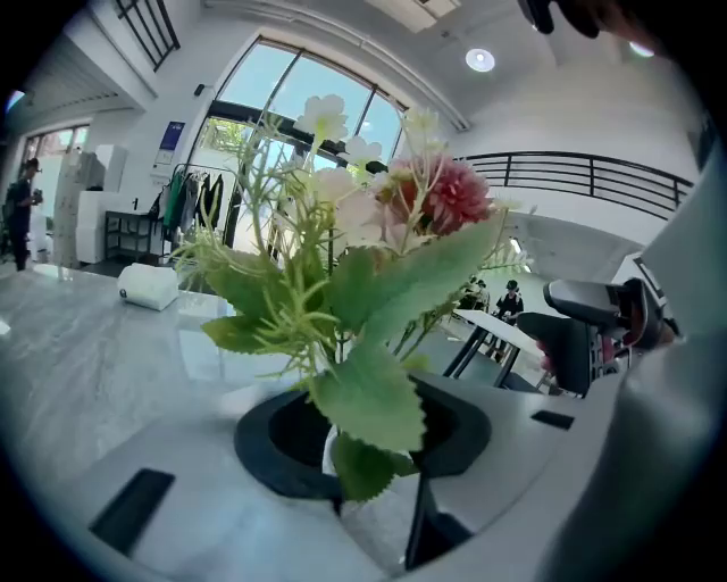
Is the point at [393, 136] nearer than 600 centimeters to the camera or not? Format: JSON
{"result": true}

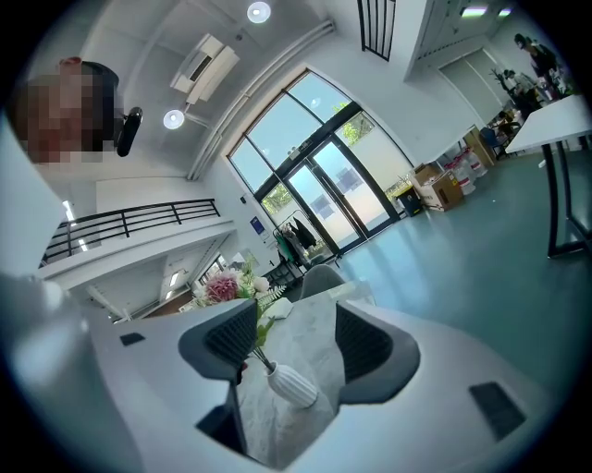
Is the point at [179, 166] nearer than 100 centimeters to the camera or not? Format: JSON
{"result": false}

